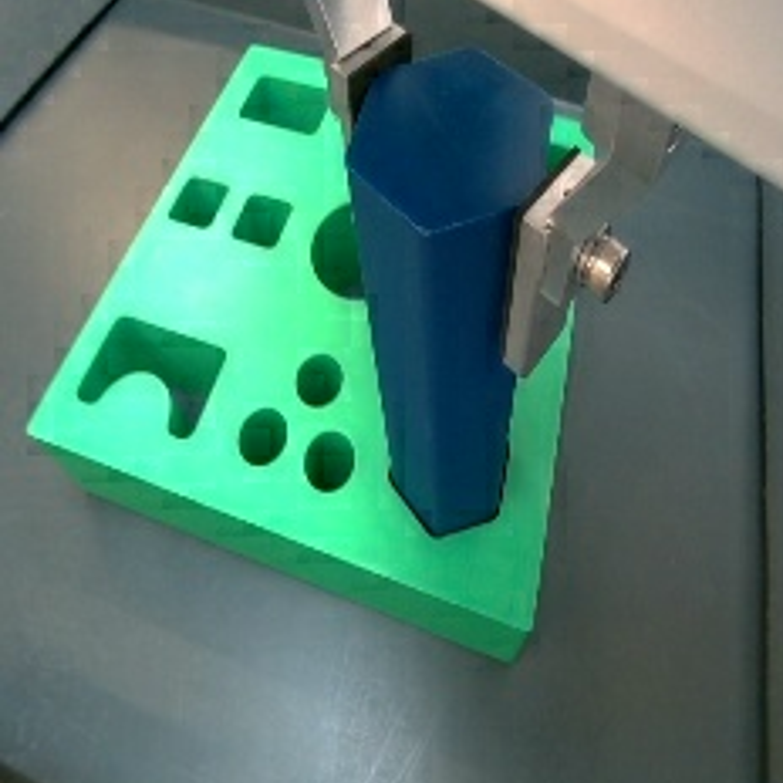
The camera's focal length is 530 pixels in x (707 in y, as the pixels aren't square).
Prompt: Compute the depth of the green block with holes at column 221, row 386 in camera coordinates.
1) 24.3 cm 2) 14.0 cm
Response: 1

